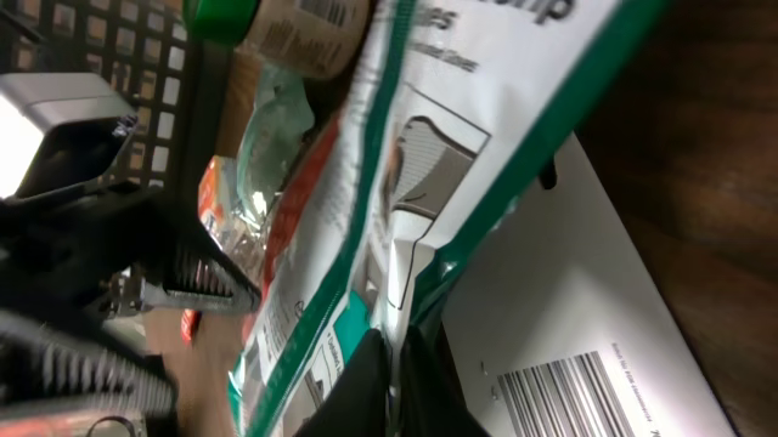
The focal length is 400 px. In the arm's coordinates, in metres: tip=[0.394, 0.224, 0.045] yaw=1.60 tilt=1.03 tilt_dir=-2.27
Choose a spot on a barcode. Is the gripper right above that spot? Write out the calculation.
Barcode: pixel (561, 398)
Going straight down, the gripper lands at: (517, 342)
Error right in the picture ≈ 0.014 m
Error up in the picture ≈ -0.014 m
Picture right, in the arm's axes = (cos(yaw), sin(yaw)) = (cos(1.60), sin(1.60)) = (-0.029, 1.000)
Picture up, in the arm's axes = (-sin(yaw), cos(yaw)) = (-1.000, -0.029)
Move = error right * picture right + error up * picture up = 0.014 * (-0.029, 1.000) + (-0.014) * (-1.000, -0.029) = (0.014, 0.014) m
Target = tip + move = (0.394, 0.224) + (0.014, 0.014) = (0.408, 0.238) m
Length of the move = sqrt(0.014^2 + 0.014^2) = 0.01980 m
Lined up (within 0.02 m)? 0.01980 < 0.02, so yes
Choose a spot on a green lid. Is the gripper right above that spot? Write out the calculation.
Green lid: pixel (216, 18)
Going straight down, the gripper lands at: (517, 342)
Error right in the picture ≈ -0.100 m
Error up in the picture ≈ 0.141 m
Picture right, in the arm's axes = (cos(yaw), sin(yaw)) = (cos(1.60), sin(1.60)) = (-0.029, 1.000)
Picture up, in the arm's axes = (-sin(yaw), cos(yaw)) = (-1.000, -0.029)
Move = error right * picture right + error up * picture up = -0.100 * (-0.029, 1.000) + 0.141 * (-1.000, -0.029) = (-0.138, -0.104) m
Target = tip + move = (0.394, 0.224) + (-0.138, -0.104) = (0.256, 0.120) m
Length of the move = sqrt((-0.138)^2 + (-0.104)^2) = 0.173 m
Lined up (within 0.02 m)? 0.173 >= 0.02, so no
